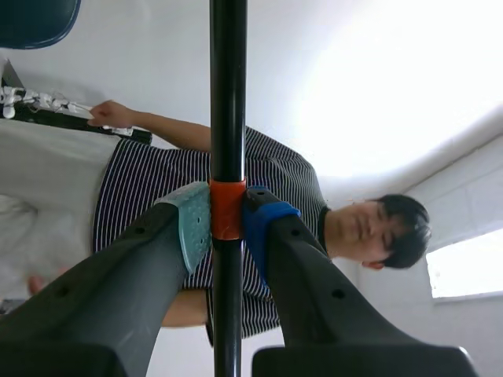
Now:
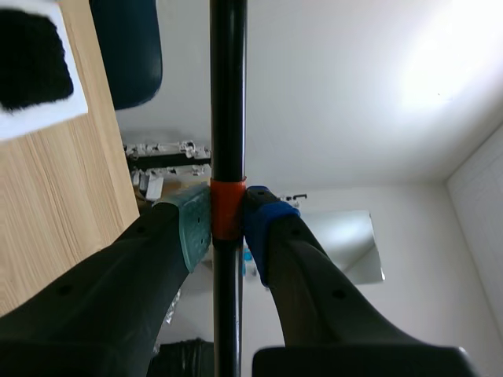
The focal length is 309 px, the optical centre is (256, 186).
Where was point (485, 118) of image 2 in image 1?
[406, 174]
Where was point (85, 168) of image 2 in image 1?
out of view
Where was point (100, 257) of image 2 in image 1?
on the gripper
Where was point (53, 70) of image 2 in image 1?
out of view
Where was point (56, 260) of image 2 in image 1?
out of view
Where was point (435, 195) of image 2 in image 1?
hidden
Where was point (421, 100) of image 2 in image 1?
[360, 141]
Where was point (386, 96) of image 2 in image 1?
[331, 128]
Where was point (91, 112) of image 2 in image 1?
out of view
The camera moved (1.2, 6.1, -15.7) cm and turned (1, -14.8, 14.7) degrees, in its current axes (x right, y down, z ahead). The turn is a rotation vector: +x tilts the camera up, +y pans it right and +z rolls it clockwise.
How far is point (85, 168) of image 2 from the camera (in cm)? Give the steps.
In image 1: out of view, so can't triangulate
Depth by eye ≈ 46.0 cm
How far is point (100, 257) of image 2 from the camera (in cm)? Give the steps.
In image 1: it moves with the camera, so can't triangulate
Depth by eye ≈ 7.4 cm
